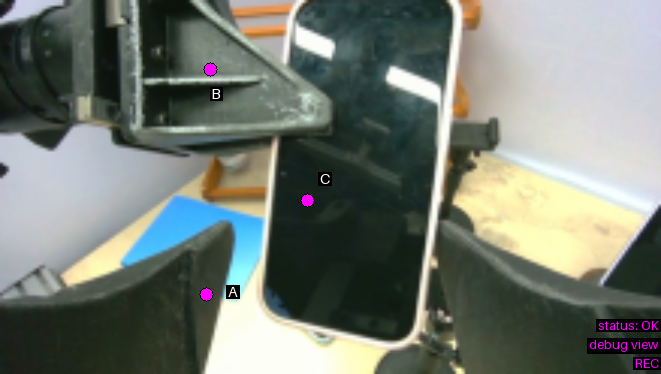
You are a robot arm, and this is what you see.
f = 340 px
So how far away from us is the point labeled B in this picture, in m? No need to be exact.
0.15
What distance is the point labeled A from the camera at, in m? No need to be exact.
0.12
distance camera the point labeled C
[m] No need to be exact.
0.15
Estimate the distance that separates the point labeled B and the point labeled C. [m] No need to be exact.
0.07
